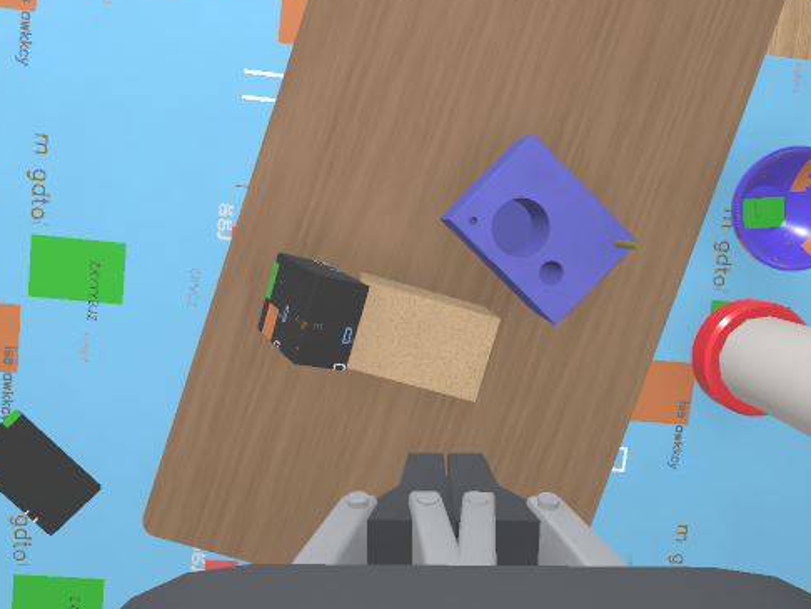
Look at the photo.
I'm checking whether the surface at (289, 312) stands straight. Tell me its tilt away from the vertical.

about 26°

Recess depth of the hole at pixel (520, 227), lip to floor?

about 4.4 cm

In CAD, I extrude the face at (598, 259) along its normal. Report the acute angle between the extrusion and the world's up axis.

about 0°

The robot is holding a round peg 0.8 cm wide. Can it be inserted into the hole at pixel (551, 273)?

yes

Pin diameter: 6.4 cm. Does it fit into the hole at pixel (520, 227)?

no

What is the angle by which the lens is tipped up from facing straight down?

about 10°

